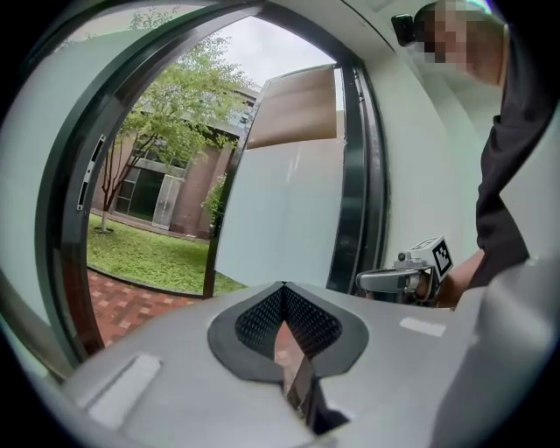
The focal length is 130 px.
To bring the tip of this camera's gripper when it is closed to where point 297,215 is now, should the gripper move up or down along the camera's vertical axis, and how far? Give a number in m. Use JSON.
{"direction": "up", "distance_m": 0.082}

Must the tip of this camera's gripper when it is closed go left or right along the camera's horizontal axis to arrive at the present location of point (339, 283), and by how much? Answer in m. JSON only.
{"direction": "right", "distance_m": 0.202}

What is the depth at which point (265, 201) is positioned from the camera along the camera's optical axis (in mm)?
638

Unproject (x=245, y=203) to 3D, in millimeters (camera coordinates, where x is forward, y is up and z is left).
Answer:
(698, 104, 194)

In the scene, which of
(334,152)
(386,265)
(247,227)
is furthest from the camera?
(247,227)

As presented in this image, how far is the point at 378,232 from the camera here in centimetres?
40.5

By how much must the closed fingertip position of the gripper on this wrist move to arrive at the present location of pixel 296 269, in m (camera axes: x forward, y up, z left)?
(0.403, -0.139, -0.052)

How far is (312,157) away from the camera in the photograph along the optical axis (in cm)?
55.3

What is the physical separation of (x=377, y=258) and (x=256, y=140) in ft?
2.888

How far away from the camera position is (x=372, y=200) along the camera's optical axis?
0.430 metres

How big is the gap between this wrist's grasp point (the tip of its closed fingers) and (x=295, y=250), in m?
0.426

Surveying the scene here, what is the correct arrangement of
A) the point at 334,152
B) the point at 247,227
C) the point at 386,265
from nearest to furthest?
the point at 386,265 < the point at 334,152 < the point at 247,227

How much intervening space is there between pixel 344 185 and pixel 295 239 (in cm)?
29.1

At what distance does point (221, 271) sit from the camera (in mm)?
714

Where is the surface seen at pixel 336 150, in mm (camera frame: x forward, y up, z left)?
(506, 314, -239)

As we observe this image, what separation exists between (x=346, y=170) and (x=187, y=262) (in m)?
3.316

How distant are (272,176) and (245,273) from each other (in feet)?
1.673

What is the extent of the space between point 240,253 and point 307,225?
0.381 metres

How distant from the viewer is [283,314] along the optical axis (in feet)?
0.322

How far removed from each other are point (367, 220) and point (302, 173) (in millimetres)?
333

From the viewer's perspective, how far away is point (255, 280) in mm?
594

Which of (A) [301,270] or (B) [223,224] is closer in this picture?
(A) [301,270]

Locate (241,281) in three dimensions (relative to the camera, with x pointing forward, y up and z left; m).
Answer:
(0.636, -0.306, 0.208)

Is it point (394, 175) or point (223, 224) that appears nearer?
point (394, 175)

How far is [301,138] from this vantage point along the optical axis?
0.596 metres

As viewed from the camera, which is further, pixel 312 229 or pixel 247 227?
pixel 247 227

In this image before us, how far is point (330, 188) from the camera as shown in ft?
1.633
